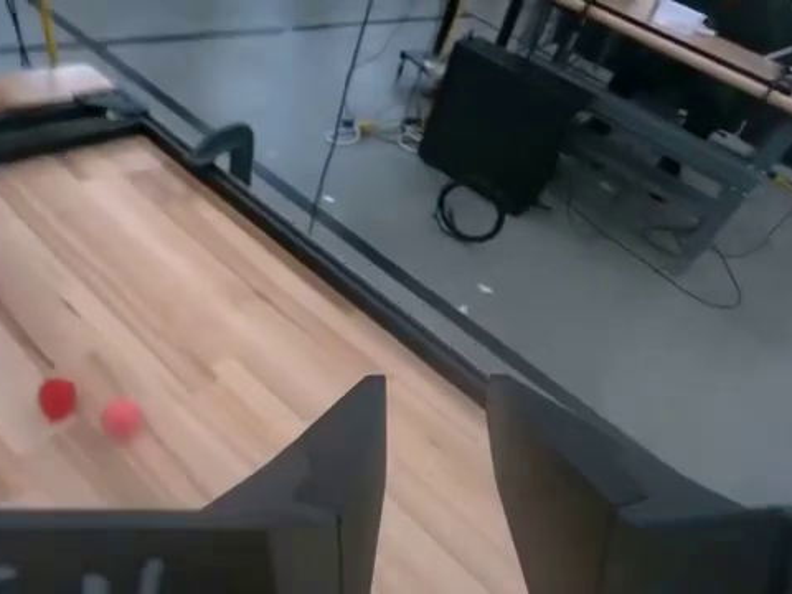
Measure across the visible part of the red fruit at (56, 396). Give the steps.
True size ≈ 3.0 cm
Endpoints: (56, 378), (56, 421)
Size in the image = 421 − 378 = 43 px
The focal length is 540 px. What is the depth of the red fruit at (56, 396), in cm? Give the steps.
Depth = focal length × true size / size in the image = 540 × 3.0 / 43 = 37.7 cm
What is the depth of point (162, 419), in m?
0.387
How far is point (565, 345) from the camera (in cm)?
189.9
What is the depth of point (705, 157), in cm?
216.1
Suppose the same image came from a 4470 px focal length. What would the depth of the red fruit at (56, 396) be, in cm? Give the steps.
Depth = focal length × true size / size in the image = 4470 × 3.0 / 43 = 311.9 cm
